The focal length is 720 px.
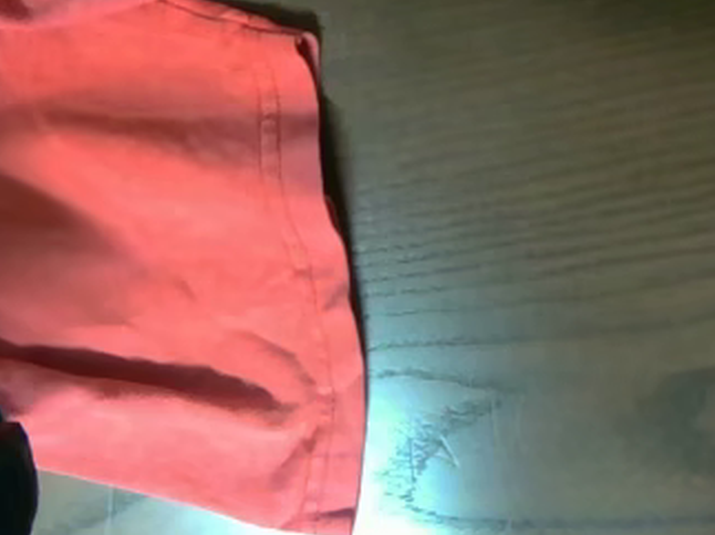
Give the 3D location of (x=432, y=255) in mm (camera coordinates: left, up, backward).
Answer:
(-25, 4, -237)

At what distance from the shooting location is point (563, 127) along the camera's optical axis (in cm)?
22.4

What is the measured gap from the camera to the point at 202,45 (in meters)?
0.228

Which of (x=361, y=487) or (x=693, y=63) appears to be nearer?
(x=693, y=63)

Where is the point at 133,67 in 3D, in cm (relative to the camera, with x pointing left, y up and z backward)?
(7.2, 6.5, -23.1)

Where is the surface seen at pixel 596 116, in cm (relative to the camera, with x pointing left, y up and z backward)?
(-7.6, 4.8, -22.3)

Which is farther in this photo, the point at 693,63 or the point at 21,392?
the point at 21,392

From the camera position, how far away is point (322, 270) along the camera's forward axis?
9.45 inches

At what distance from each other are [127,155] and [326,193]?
0.219ft

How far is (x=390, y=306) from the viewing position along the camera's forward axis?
0.796 feet

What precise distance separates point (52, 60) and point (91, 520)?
6.44 inches

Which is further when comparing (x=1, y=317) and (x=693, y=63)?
(x=1, y=317)

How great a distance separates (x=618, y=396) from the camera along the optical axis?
242 millimetres

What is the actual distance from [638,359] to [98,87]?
200 mm

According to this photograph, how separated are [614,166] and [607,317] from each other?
50 mm

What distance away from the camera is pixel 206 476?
25.9cm

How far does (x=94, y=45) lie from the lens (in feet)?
0.757

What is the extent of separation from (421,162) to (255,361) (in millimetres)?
88

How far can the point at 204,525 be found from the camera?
0.267 m

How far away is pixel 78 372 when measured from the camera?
0.255 m

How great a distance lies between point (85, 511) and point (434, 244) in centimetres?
16.1
